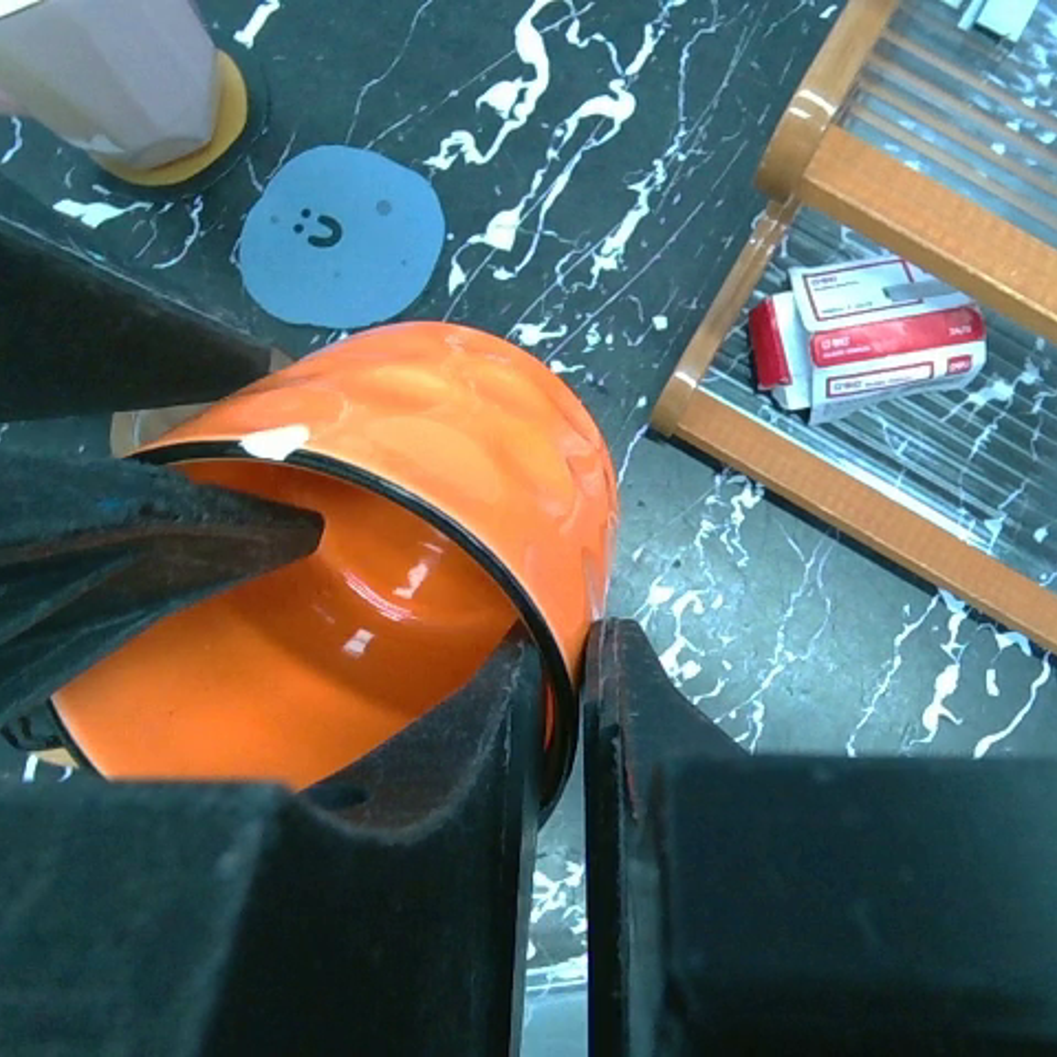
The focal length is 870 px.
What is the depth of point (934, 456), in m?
0.375
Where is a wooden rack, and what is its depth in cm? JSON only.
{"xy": [970, 243], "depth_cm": 21.7}
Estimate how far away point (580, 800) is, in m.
0.360
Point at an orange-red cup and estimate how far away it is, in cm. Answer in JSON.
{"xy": [441, 419], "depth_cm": 13.4}
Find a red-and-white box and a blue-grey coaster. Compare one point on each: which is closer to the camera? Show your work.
Red-and-white box: at (870, 329), depth: about 33.7 cm
Blue-grey coaster: at (342, 234), depth: about 37.4 cm
Compare the depths: 33.7 < 37.4
Answer: red-and-white box
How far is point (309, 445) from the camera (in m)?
0.116
